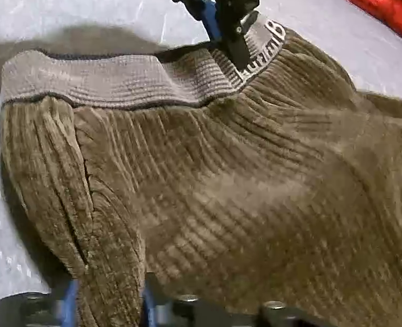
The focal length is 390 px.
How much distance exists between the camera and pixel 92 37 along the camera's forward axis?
372mm

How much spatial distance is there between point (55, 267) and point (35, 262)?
1.1 cm

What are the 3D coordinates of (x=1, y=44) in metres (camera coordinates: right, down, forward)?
(-0.179, -0.115, 0.321)

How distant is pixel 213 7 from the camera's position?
0.282 metres

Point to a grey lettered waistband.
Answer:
(104, 87)

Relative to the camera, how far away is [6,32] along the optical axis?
0.339m

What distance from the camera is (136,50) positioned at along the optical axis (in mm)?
378

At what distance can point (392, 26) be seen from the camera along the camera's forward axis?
81.5 centimetres

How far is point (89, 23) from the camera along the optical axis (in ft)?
1.290

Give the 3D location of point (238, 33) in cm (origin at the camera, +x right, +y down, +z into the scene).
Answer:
(3.1, -9.5, 28.2)

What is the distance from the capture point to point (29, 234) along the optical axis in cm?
18.8

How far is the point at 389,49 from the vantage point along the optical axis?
2.294ft
